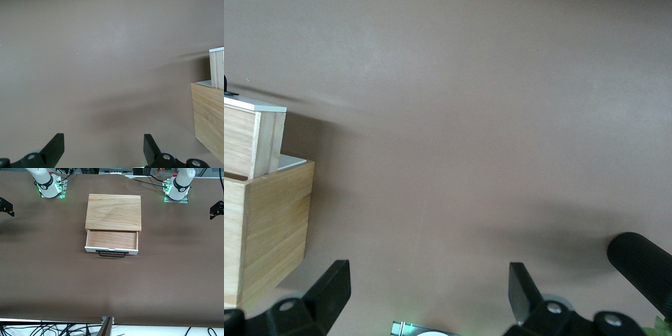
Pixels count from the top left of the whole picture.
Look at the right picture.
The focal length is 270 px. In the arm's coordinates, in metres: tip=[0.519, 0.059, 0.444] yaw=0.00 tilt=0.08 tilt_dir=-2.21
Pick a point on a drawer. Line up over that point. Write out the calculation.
Drawer: at (252, 137)
Where the gripper would land: (451, 161)
Gap right in the picture ≈ -0.311 m
Gap up in the picture ≈ 0.066 m
Picture right, in the arm's axes = (cos(yaw), sin(yaw)) = (cos(0.00), sin(0.00)) = (1.000, 0.000)
Picture up, in the arm's axes = (-sin(yaw), cos(yaw)) = (0.000, 1.000)
Move = gap right · picture right + gap up · picture up = -0.311 · (1.000, 0.000) + 0.066 · (0.000, 1.000) = (-0.311, 0.066) m
Goal = tip + move = (0.519, 0.059) + (-0.311, 0.066) = (0.208, 0.125) m
Length of the move = √((-0.311)² + 0.066²) = 0.318 m
Already lined up (within 0.02 m)? 0.318 ≥ 0.02, so no
